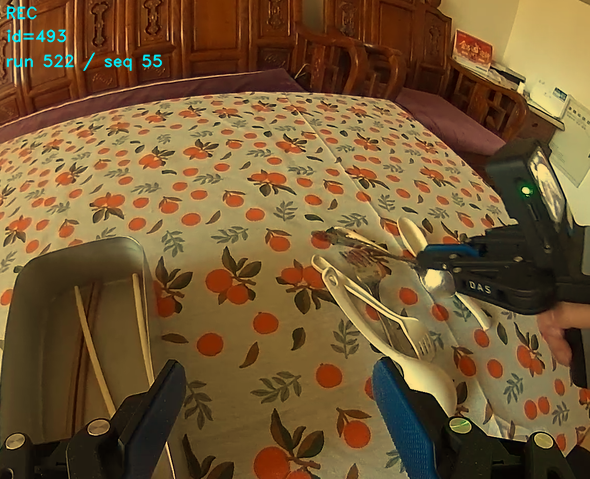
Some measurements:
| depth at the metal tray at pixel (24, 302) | 19 cm |
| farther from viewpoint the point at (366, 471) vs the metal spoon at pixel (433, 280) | The metal spoon at pixel (433, 280) |
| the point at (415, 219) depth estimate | 39 cm |
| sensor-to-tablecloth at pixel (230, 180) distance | 40 cm |
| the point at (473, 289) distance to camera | 21 cm |
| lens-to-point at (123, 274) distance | 26 cm |
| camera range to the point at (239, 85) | 102 cm |
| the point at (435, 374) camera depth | 21 cm |
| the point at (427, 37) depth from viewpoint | 126 cm |
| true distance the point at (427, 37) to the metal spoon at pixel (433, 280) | 155 cm |
